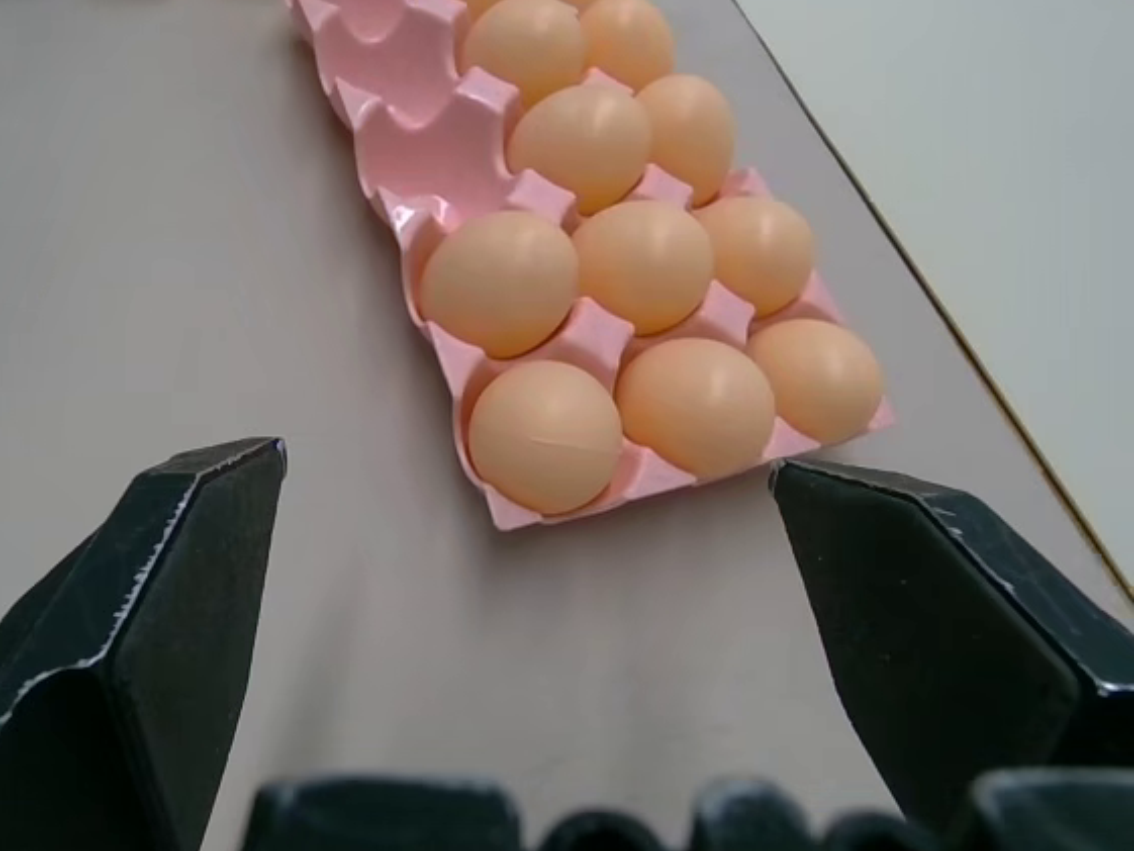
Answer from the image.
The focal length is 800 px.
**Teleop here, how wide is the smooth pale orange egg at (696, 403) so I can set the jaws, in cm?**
Around 4.1 cm across.

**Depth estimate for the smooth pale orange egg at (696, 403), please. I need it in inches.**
Roughly 8.1 in from the viewpoint.

